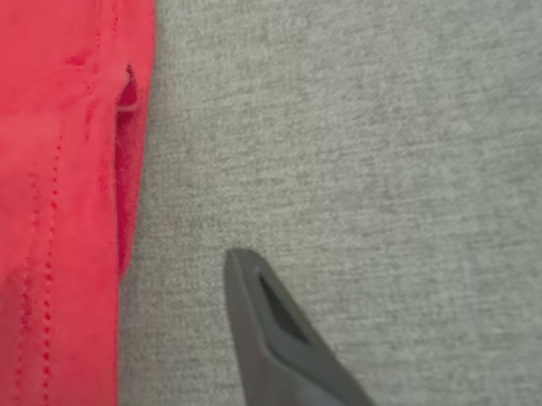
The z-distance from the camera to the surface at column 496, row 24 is 0.15 metres.
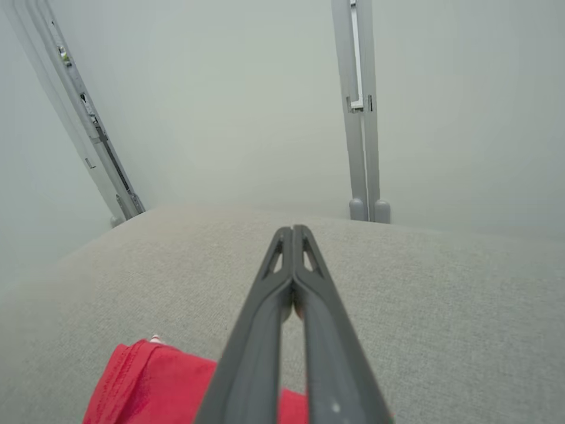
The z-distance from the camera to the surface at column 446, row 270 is 0.33 metres.
